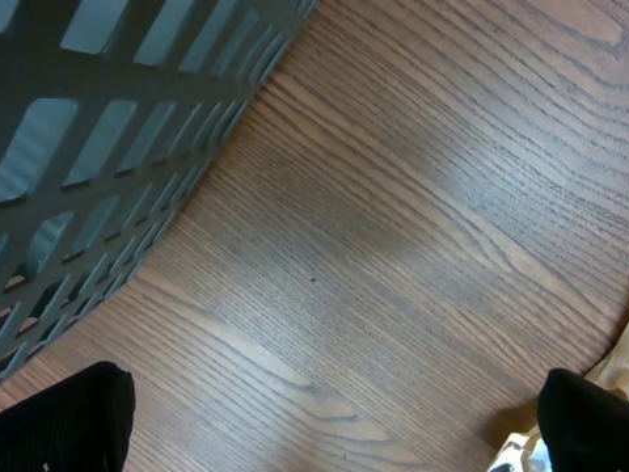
Are the camera and pixel (x=102, y=328) separated by more than 60 cm?

No.

the depth at pixel (x=511, y=270) (cm)?

26.0 cm.

Find the distance between pixel (x=206, y=239) and the camera. [cm]

29.3 cm.

